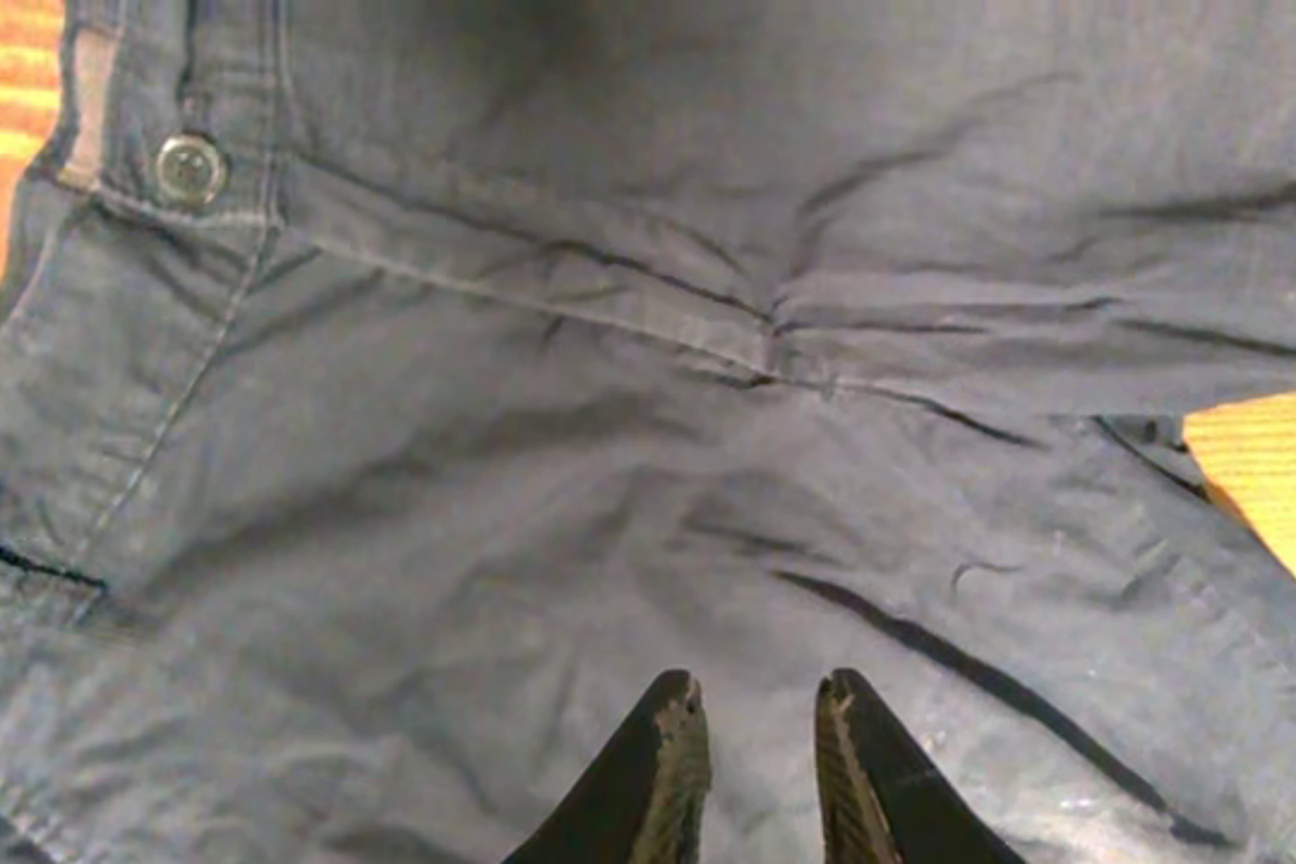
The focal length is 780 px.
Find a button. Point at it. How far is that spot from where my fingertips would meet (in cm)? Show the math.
Where the fingertips would meet: pixel (752, 709), depth ≈ 9.5 cm
Button: pixel (190, 166), depth ≈ 20.6 cm
Forward = object depth - fingertip depth = 20.6 - 9.5 = 11.1 cm
Right of the fingertips ≈ -15.1 cm
Down from the fingertips ≈ -10.5 cm
Total distance = √(forward² + right² + down²) = √(11.1² + (-15.1)² + (-10.5)²) = 21.5 cm
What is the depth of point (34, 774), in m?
0.220
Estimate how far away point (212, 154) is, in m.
0.206
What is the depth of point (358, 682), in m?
0.233
